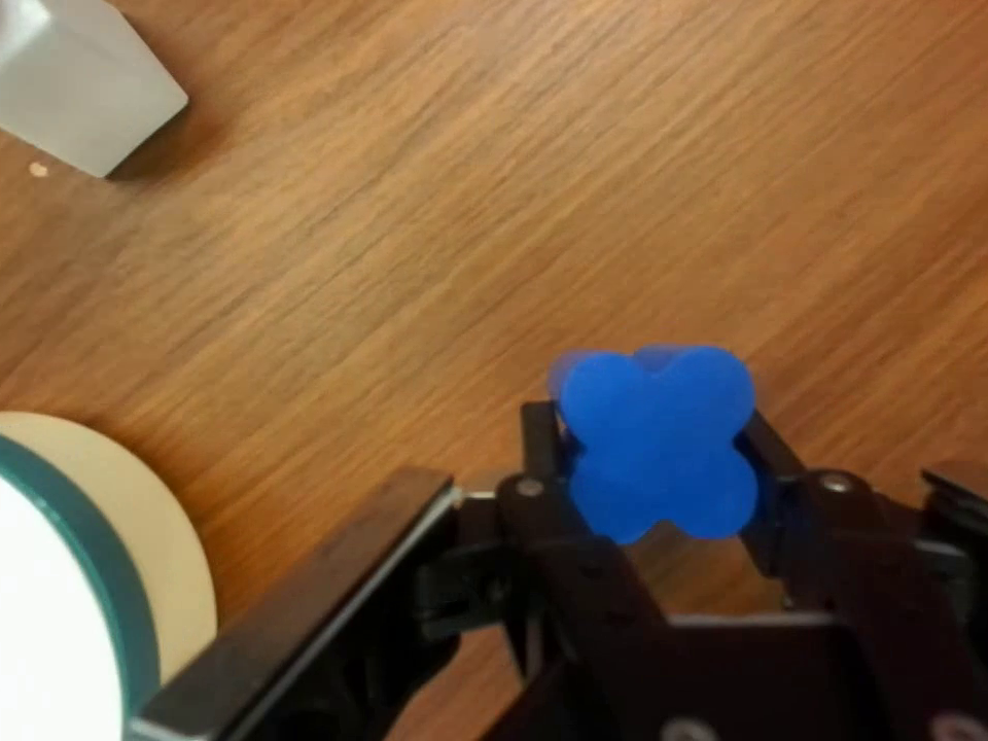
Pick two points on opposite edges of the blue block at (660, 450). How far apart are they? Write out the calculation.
True size ≈ 3.6 cm
Opposite edges: (652, 346), (666, 521)
Size in the image = √((666 - 652)² + (521 - 346)²) = 176 px
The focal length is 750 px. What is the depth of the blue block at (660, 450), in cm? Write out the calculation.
Depth = focal length · true size / size in the image = 750 · 3.6 / 176 = 15.3 cm
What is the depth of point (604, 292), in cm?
20.8
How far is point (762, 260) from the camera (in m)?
0.205
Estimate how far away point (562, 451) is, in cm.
14.5
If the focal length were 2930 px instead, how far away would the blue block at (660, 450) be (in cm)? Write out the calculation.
Depth = focal length · true size / size in the image = 2930 · 3.6 / 176 = 59.9 cm
